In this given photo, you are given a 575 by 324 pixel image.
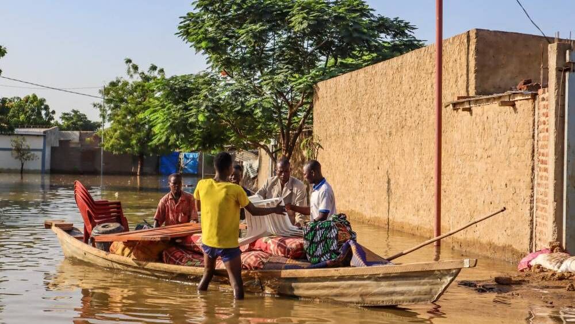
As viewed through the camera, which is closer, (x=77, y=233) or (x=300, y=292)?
(x=300, y=292)

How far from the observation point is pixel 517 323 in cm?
645

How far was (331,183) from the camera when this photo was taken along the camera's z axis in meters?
17.5

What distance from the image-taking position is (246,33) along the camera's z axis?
65.9 feet

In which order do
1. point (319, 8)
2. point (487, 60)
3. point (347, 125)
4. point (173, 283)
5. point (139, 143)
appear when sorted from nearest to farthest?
point (173, 283), point (487, 60), point (347, 125), point (319, 8), point (139, 143)

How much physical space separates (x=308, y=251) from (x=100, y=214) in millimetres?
4465

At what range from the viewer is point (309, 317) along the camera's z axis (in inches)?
269

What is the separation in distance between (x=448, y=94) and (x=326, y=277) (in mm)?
5937

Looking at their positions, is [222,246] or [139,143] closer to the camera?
[222,246]

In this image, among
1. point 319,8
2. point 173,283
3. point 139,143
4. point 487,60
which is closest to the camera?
point 173,283

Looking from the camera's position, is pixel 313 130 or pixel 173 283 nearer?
pixel 173 283

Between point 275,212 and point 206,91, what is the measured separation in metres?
13.6

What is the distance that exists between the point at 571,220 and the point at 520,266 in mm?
878

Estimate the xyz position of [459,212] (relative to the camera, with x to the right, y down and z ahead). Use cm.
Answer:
(283, 82, 1144)

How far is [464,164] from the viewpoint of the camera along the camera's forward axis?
1138cm

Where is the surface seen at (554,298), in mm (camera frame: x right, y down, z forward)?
(2859, 1459, 7449)

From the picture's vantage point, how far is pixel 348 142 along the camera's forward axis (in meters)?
16.3

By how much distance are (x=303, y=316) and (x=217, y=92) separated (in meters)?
14.5

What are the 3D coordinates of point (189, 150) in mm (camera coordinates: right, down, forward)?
(-3194, -375, 22672)

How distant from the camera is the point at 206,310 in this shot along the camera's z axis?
23.6 ft

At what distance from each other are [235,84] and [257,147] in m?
4.41

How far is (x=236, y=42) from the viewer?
20.8 meters

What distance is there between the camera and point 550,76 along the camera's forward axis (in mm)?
9008
